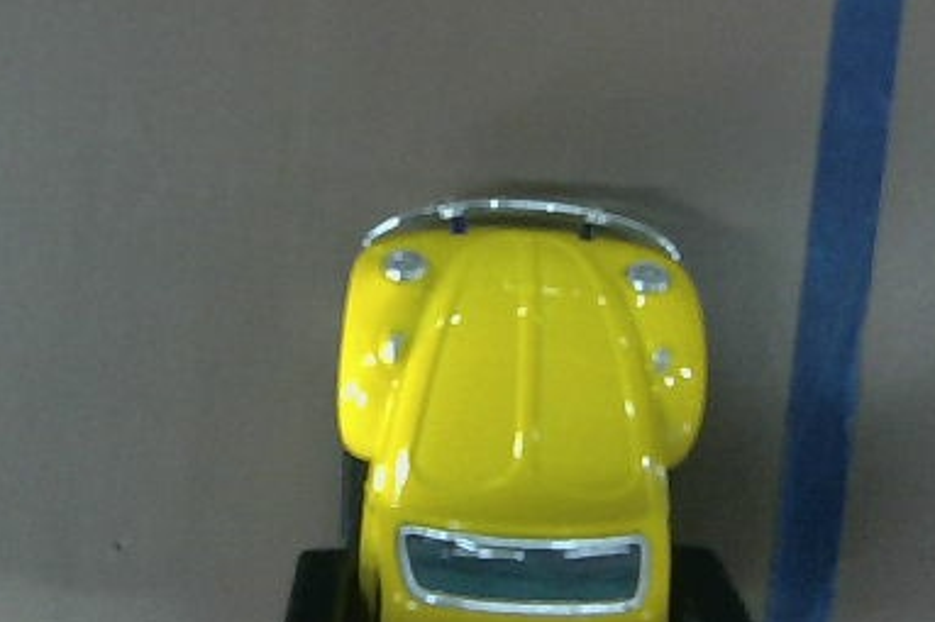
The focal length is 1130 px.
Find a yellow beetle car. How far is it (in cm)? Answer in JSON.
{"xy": [521, 347], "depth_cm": 14.2}
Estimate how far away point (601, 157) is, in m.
0.17
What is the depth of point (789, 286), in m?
0.17
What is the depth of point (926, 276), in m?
0.17
